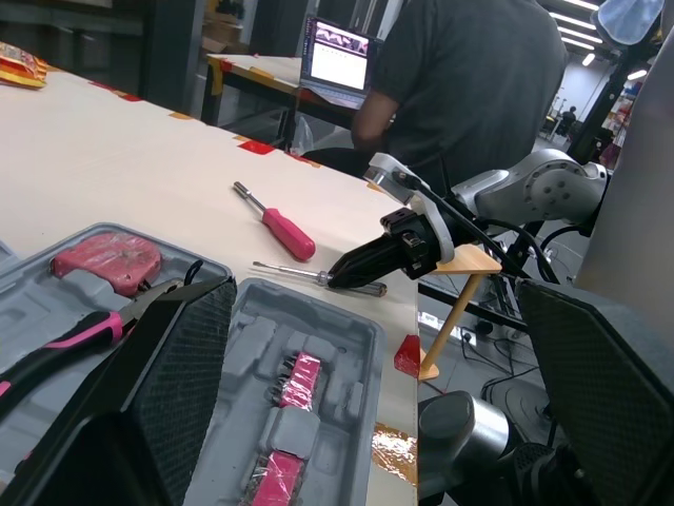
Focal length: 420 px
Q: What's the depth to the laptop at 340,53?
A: Approximately 136.6 centimeters.
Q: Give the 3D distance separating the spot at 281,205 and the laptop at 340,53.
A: Approximately 104.4 centimeters.
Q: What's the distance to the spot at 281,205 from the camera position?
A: Approximately 51.2 centimeters.
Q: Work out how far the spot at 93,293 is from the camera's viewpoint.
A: Approximately 26.7 centimeters.
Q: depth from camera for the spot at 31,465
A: Approximately 5.1 centimeters.
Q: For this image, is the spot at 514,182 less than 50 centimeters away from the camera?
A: Yes.
